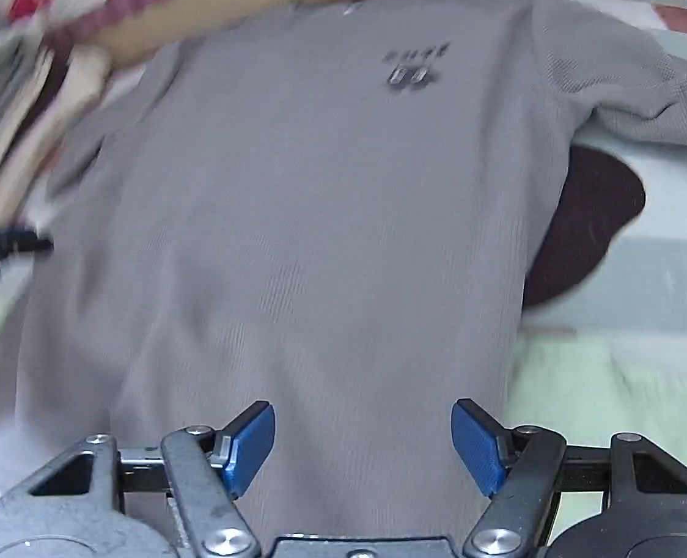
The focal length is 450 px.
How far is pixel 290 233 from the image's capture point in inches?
11.04

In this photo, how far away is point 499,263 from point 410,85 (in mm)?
181

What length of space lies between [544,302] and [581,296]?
2.0 cm

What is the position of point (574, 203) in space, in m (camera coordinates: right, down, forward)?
(0.131, -0.045, 0.236)

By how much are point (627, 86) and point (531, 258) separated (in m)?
0.146

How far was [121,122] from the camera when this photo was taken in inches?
18.40

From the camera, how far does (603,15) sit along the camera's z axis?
0.286 metres

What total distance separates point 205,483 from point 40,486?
34 millimetres

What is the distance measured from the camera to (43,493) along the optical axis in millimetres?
64

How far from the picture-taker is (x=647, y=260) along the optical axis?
205 millimetres

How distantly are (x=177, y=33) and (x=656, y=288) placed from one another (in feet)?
2.217

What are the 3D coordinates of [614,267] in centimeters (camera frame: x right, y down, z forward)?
(14.1, -0.8, 21.0)

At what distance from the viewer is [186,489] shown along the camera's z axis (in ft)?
0.223

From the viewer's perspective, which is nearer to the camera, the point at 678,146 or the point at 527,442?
the point at 527,442

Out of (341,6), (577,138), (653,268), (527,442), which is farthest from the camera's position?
(341,6)

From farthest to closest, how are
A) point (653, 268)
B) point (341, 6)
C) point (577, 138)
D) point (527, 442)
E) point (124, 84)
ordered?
point (124, 84)
point (341, 6)
point (577, 138)
point (653, 268)
point (527, 442)

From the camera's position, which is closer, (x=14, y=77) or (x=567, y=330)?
(x=567, y=330)

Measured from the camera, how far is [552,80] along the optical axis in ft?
0.864

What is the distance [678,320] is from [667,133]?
0.132 m

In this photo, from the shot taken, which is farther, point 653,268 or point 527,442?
point 653,268

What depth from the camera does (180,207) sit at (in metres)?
0.332

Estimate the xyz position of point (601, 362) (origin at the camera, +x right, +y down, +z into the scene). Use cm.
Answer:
(12.0, 3.8, 18.8)

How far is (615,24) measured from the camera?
27.8 cm
